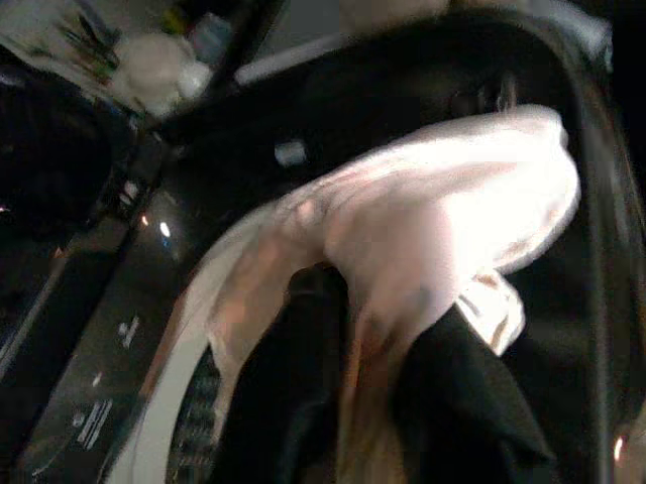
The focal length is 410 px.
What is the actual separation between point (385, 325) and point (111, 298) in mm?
393

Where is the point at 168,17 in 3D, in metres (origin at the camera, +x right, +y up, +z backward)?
(-0.355, 0.516, -0.915)

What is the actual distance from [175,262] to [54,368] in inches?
5.82

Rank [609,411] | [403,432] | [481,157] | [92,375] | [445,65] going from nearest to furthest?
[403,432], [481,157], [609,411], [445,65], [92,375]

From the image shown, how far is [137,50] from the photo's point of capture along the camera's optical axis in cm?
87.9

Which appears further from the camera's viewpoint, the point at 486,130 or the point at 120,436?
the point at 120,436

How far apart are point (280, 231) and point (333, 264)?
2.9 centimetres

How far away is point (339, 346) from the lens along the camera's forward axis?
6.1 centimetres

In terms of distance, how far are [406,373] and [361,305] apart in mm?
13

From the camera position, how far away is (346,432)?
6.8 cm

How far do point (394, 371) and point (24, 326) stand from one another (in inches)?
13.60

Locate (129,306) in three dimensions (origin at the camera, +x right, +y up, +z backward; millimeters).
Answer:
(-197, -62, -411)

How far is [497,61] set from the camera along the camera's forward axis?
0.852ft

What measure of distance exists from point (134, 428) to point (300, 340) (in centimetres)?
41.3

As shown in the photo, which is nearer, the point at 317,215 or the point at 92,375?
the point at 317,215

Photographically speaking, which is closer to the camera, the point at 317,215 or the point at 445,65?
the point at 317,215

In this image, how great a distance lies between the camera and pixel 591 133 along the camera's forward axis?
0.209 m

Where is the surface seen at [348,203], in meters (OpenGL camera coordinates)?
(0.006, 0.009, -0.094)

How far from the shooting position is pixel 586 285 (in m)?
0.176

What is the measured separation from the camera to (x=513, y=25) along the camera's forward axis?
0.246m

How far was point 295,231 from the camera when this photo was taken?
0.106m

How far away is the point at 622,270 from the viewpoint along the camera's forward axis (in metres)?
0.183

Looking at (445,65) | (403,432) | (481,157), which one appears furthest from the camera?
(445,65)
